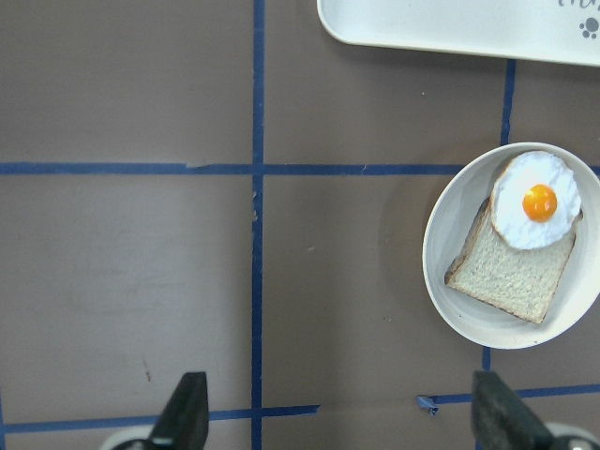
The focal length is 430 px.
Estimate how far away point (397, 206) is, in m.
0.405
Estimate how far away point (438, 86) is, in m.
0.388
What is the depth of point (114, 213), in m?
0.401
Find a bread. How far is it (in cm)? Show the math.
Position in the image: (516, 280)
Edge pixels: (466, 238), (560, 276)
Apparent span = sqrt((560 - 466)^2 + (276 - 238)^2) = 101 px
True span ≈ 9.6 cm
Distance from the camera = focal length * true span / apparent span = 430 * 9.6 / 101 = 40.9 cm
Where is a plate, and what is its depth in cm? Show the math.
Position in the image: (486, 325)
Edge pixels: (510, 144), (510, 348)
Apparent span = 348 - 144 = 204 px
True span ≈ 19.3 cm
Distance from the camera = focal length * true span / apparent span = 430 * 19.3 / 204 = 40.7 cm
